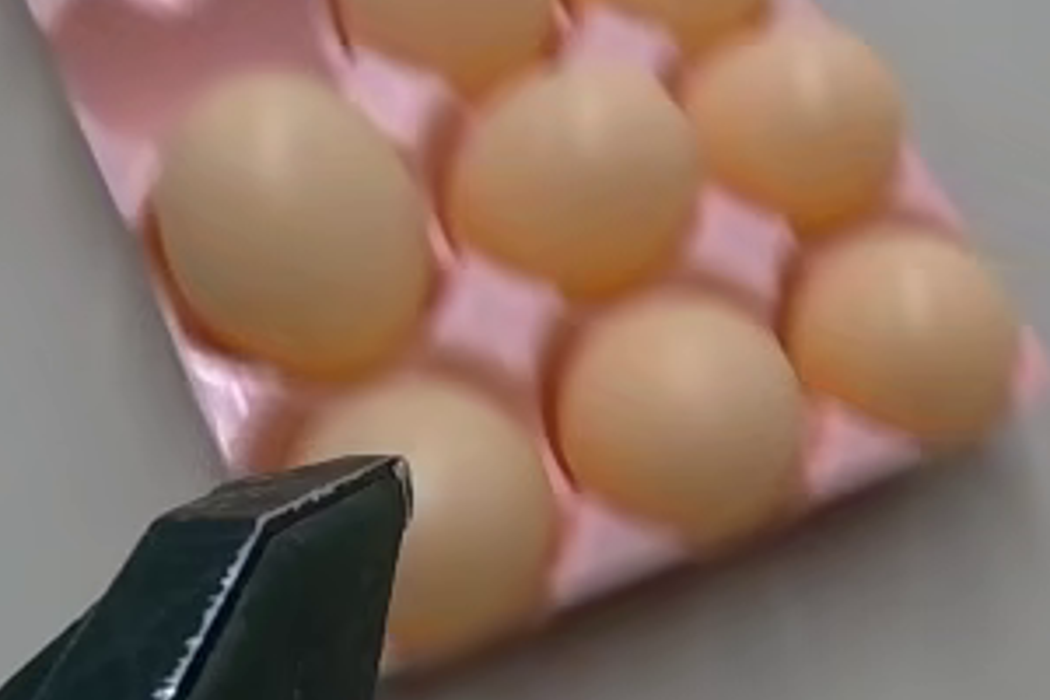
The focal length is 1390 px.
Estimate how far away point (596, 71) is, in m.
0.23
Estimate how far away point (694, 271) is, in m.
0.23
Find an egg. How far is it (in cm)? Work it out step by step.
Pixel: (288, 211)
Endpoints: (181, 119), (403, 342)
Size in the image = sqrt((403 - 181)^2 + (342 - 119)^2) = 315 px
Actual size: about 4.6 cm
Distance = focal length * actual size / size in the image = 1390 * 4.6 / 315 = 20.3 cm
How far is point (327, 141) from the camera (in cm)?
21.0
